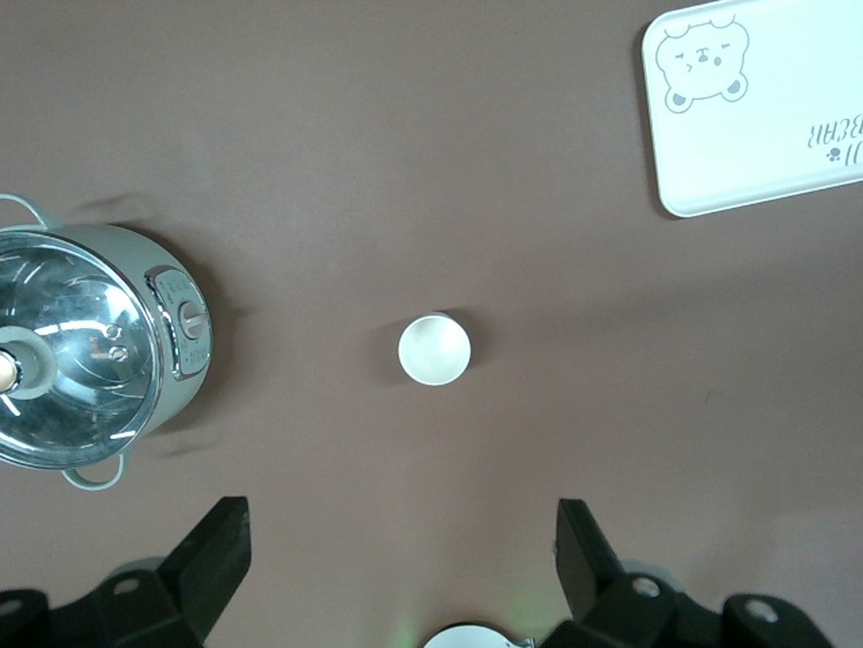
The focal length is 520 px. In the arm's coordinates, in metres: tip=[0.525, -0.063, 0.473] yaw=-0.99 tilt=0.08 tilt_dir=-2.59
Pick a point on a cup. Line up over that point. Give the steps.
Cup: pixel (436, 343)
Where the gripper would land: (427, 322)
Offset right in the image ≈ 0.010 m
Offset up in the image ≈ -0.023 m
Image right, in the arm's axes = (cos(yaw), sin(yaw)) = (cos(-0.99), sin(-0.99)) = (0.549, -0.836)
Image up, in the arm's axes = (-sin(yaw), cos(yaw)) = (0.836, 0.549)
Move = offset right × image right + offset up × image up = 0.010 × (0.549, -0.836) + (-0.023) × (0.836, 0.549) = (-0.014, -0.021) m
New position = tip + move = (0.525, -0.063) + (-0.014, -0.021) = (0.511, -0.084) m
Length of the move = √((-0.014)² + (-0.021)²) = 0.025 m
Lined up already (within 0.02 m)? 0.025 ≥ 0.02, so no
